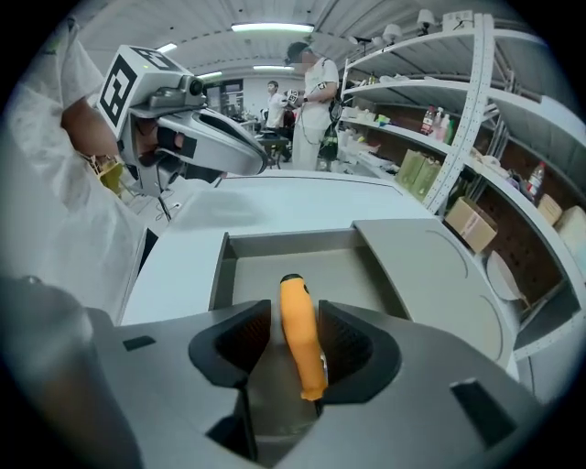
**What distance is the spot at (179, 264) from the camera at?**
Around 13.2 cm

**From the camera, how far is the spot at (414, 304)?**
Around 7.9 cm

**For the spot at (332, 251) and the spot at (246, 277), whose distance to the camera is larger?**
The spot at (332, 251)

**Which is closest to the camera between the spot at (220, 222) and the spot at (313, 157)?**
The spot at (220, 222)

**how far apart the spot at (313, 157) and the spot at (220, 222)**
Around 111.0 cm

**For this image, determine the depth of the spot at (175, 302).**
Around 10.7 cm

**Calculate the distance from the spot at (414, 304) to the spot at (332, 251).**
Around 10.4 cm

